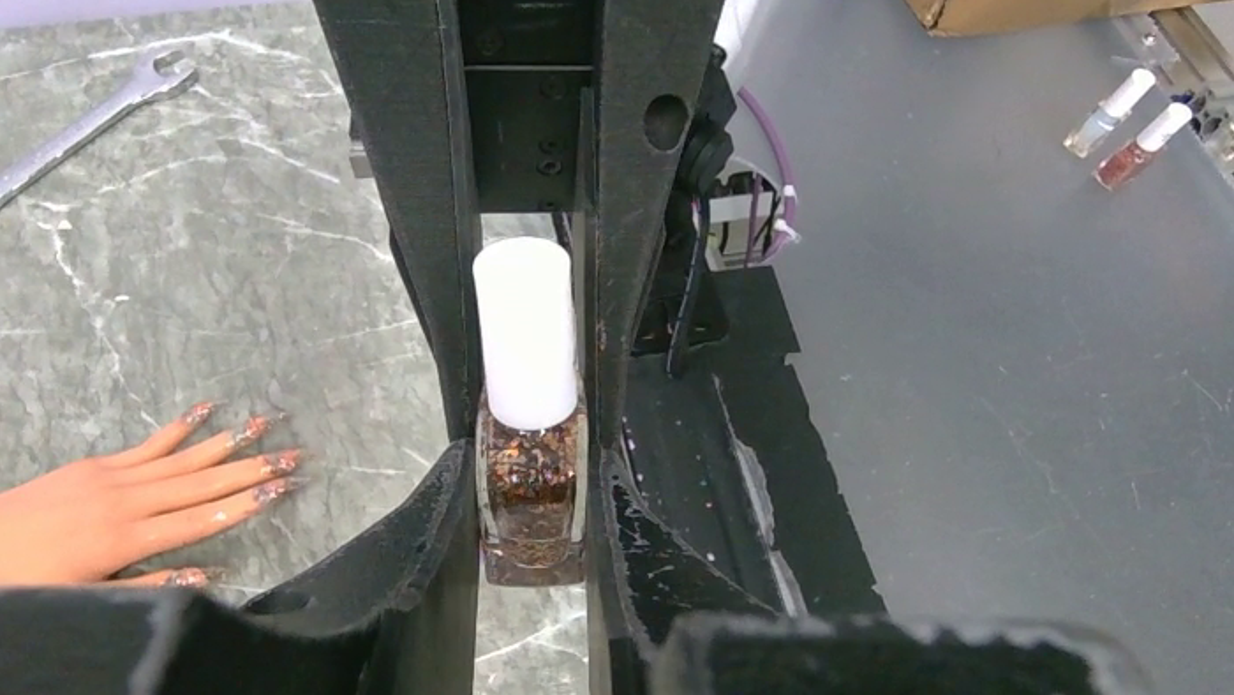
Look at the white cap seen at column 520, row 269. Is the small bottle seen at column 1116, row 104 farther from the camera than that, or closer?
farther
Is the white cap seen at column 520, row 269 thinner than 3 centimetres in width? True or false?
True.
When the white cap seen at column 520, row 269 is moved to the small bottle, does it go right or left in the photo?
right
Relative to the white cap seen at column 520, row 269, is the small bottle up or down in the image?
up
